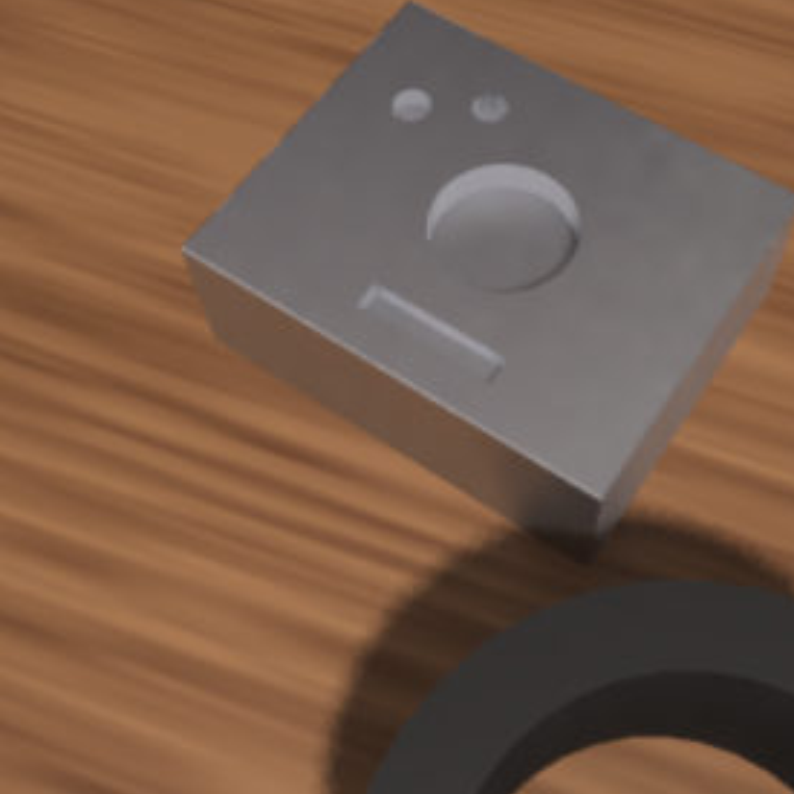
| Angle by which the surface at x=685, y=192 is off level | 0° |
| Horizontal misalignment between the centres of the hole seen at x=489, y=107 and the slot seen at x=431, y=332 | 5.5 centimeters |
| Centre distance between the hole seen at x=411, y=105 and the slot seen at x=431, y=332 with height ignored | 5.4 centimeters |
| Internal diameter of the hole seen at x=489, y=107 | 0.7 centimeters |
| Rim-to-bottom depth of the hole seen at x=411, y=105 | 0.4 centimeters |
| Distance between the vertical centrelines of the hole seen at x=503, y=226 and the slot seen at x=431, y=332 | 2.8 centimeters |
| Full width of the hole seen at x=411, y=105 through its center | 0.8 centimeters |
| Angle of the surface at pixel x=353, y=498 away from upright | 90° |
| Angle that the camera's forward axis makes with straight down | 27° |
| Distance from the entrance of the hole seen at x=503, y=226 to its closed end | 0.8 centimeters |
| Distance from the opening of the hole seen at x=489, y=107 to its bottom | 0.6 centimeters |
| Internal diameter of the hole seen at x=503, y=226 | 3.0 centimeters |
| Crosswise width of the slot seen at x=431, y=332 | 0.6 centimeters |
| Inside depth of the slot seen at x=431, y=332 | 0.4 centimeters |
